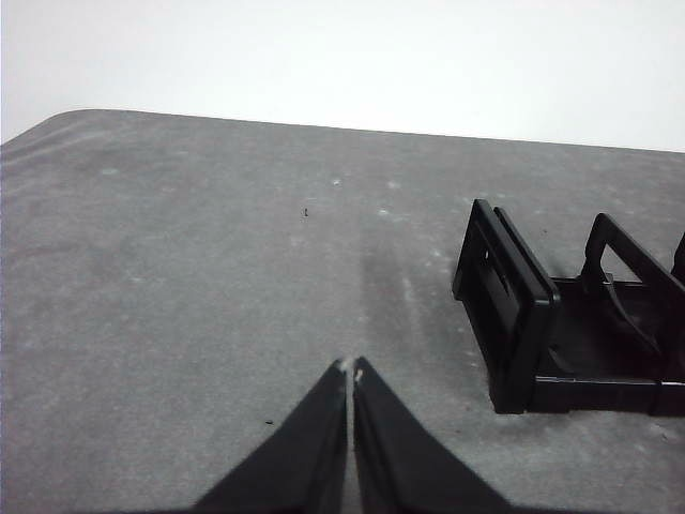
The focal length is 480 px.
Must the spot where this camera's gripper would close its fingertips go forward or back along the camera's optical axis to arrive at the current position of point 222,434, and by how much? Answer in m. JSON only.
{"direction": "forward", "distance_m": 0.127}

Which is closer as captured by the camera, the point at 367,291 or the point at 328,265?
the point at 367,291

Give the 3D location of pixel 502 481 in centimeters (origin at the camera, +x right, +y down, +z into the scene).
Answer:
(7.4, 11.0, 24.0)

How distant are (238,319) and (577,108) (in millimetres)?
603

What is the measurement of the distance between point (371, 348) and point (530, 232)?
0.24 meters

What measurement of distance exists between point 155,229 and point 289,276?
13.6 cm

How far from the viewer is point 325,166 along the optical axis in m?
0.58

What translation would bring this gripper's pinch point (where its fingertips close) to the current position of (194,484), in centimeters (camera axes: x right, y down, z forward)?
(-7.3, 7.5, 10.2)

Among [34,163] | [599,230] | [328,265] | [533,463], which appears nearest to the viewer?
[533,463]

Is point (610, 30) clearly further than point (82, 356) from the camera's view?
Yes

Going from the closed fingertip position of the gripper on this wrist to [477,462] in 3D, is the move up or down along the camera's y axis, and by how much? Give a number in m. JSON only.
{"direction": "down", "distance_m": 0.074}

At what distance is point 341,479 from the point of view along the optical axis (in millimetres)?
111

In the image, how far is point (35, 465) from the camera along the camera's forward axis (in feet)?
0.74

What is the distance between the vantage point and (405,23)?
0.64 metres

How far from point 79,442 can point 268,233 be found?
0.23 m

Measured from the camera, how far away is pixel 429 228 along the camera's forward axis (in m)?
0.47

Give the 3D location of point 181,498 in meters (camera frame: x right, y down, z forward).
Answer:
(-0.076, 0.108, 0.219)

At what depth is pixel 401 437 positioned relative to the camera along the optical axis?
0.274 ft

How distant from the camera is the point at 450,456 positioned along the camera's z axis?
0.08 meters

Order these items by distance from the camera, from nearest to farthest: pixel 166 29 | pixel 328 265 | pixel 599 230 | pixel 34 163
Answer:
pixel 599 230
pixel 328 265
pixel 34 163
pixel 166 29

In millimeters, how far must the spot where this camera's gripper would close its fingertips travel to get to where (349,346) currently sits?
193

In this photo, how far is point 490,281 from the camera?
31.3 centimetres

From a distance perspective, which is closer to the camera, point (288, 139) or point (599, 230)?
point (599, 230)

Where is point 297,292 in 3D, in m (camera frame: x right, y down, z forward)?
(-0.040, 0.026, 0.359)

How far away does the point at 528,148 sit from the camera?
705 mm

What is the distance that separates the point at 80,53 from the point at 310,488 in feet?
2.45

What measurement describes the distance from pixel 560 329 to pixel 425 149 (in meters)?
0.39
